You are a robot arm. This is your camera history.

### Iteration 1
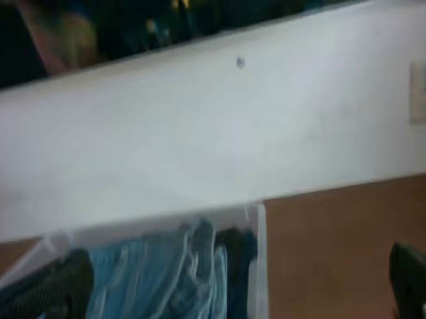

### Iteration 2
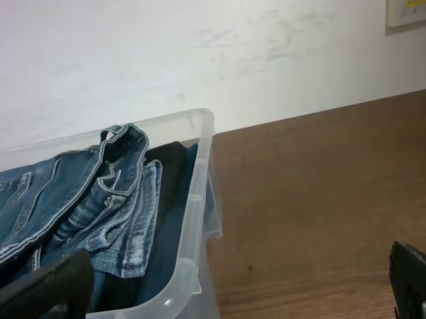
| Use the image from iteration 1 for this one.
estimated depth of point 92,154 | 28.4 in |
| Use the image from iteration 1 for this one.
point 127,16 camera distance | 25.1 in |
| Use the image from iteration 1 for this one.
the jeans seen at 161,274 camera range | 14.2 in |
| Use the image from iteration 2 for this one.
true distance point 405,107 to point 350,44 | 6.5 in |
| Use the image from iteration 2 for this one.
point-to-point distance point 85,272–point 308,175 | 15.1 in |
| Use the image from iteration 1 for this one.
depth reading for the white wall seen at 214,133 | 26.4 in |
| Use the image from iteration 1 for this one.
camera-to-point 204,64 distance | 24.1 in |
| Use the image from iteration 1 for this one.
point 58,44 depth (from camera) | 26.7 in |
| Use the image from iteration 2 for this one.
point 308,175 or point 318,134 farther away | point 318,134 |
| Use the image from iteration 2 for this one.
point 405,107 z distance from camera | 21.4 in |
